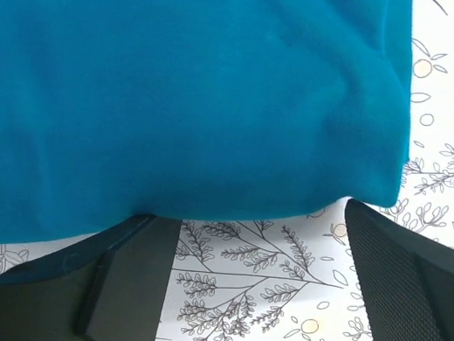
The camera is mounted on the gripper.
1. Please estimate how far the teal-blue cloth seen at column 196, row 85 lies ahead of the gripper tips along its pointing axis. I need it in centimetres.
about 2.6 cm
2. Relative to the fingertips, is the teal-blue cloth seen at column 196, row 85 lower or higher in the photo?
higher
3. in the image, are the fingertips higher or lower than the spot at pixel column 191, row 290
higher
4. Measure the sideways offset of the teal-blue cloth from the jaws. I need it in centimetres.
left: 2.5 cm
